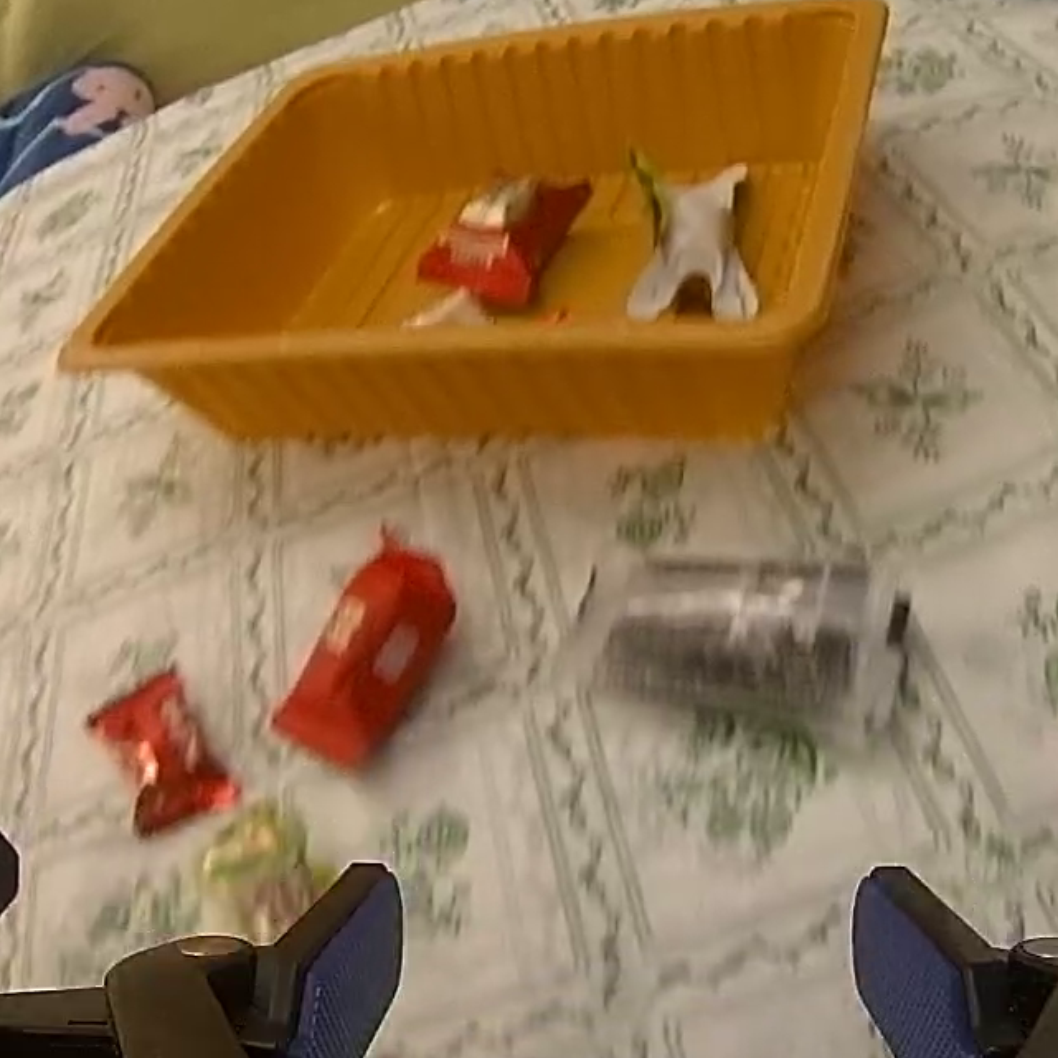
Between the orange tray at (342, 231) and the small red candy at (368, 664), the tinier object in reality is the small red candy.
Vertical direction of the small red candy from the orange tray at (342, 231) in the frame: down
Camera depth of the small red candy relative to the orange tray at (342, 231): closer.
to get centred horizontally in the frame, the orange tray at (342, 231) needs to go right.
